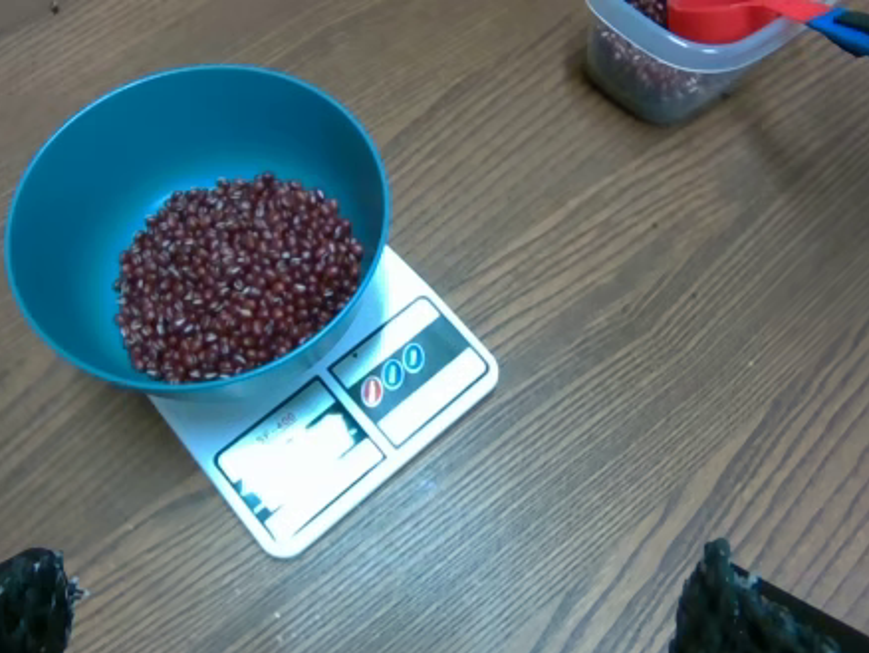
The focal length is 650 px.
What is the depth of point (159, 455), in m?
0.342
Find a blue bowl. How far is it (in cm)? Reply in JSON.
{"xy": [207, 122], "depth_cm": 34.2}
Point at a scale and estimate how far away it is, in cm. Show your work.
Position in the image: (298, 449)
Edge pixels: (215, 483), (445, 307)
Span in pixels = sqrt((445 - 215)^2 + (483 - 307)^2) = 290 px
Physical span: about 15.0 cm
Distance = focal length * physical span / span in pixels = 650 * 15.0 / 290 = 33.6 cm
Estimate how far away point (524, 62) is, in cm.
45.0
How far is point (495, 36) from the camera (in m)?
0.460
